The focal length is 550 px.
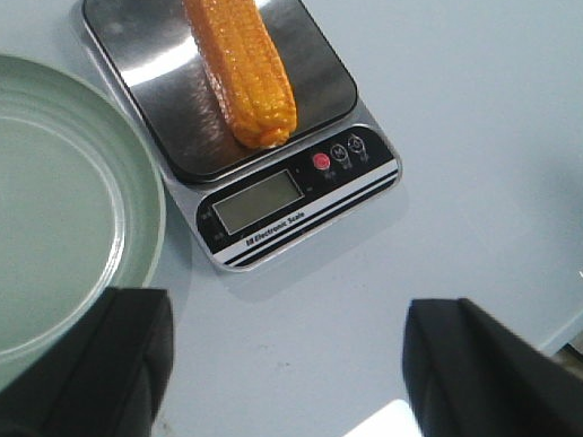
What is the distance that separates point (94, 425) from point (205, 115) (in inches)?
10.63

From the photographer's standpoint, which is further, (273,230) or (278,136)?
(273,230)

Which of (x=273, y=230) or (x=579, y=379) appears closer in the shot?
(x=579, y=379)

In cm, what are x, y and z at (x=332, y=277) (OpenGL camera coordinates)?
(2.7, -3.8, -35.7)

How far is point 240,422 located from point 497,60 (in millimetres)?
347

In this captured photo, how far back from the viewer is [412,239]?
381 millimetres

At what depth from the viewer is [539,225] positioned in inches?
16.15

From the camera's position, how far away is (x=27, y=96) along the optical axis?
1.089 feet

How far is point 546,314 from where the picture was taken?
1.267 ft

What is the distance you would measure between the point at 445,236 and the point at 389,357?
0.314 ft

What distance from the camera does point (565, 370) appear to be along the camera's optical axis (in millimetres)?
82

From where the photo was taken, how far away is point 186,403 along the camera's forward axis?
1.019 feet

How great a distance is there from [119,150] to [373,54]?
0.21m

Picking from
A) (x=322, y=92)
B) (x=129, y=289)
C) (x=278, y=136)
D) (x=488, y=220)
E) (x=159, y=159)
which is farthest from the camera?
(x=488, y=220)

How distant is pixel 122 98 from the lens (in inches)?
13.06

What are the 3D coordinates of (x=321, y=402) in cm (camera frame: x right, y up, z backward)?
(1.8, -10.8, -32.9)

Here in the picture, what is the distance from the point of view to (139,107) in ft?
1.05

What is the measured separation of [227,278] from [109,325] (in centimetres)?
24.3

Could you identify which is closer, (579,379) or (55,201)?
(579,379)

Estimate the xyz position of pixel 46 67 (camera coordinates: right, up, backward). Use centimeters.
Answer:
(-14.1, 8.7, -32.0)

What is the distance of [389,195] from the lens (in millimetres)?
388

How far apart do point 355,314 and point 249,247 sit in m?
0.08

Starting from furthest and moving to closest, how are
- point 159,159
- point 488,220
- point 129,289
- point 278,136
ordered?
point 488,220 > point 159,159 > point 278,136 > point 129,289
